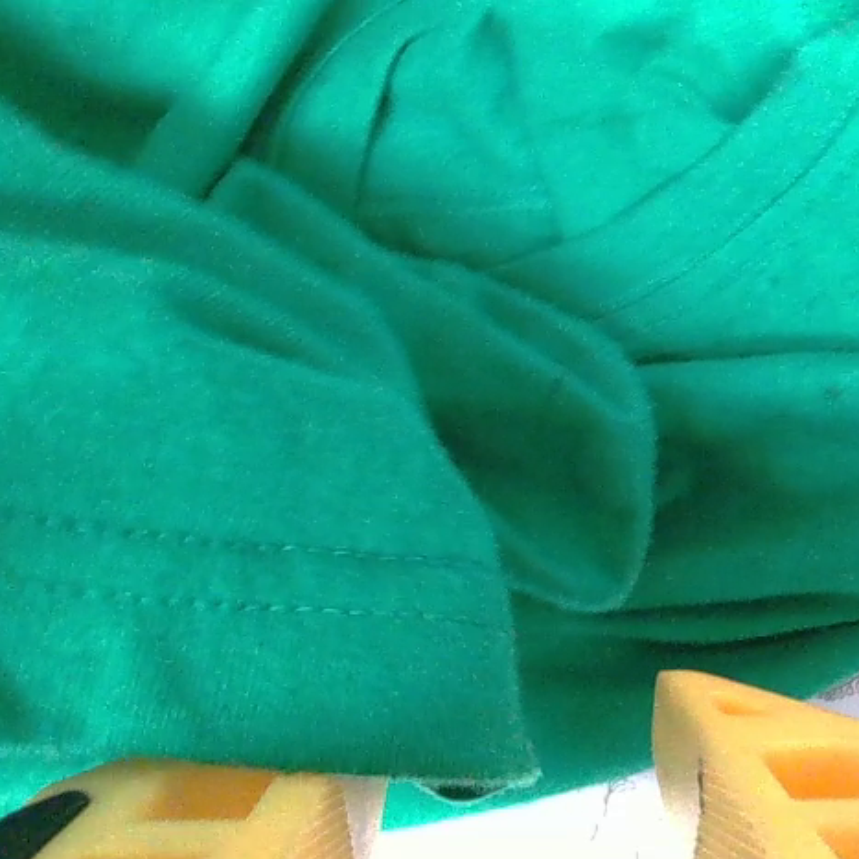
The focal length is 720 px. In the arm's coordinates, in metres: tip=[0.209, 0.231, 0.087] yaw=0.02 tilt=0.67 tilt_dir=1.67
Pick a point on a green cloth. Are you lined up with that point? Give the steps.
Green cloth: pixel (423, 368)
Where the gripper would land if it went straight down: (522, 707)
Offset right in the picture: about -0.017 m
Offset up in the picture: about 0.053 m
Picture right, in the arm's axes = (cos(yaw), sin(yaw)) = (cos(0.02), sin(0.02)) = (1.000, 0.020)
Picture up, in the arm's axes = (-sin(yaw), cos(yaw)) = (-0.020, 1.000)
Move = offset right * picture right + offset up * picture up = -0.017 * (1.000, 0.020) + 0.053 * (-0.020, 1.000) = (-0.018, 0.053) m
New position = tip + move = (0.209, 0.231) + (-0.018, 0.053) = (0.191, 0.284) m
Length of the move = sqrt((-0.018)^2 + 0.053^2) = 0.056 m
Lined up (within 0.02 m)? 0.056 >= 0.02, so no
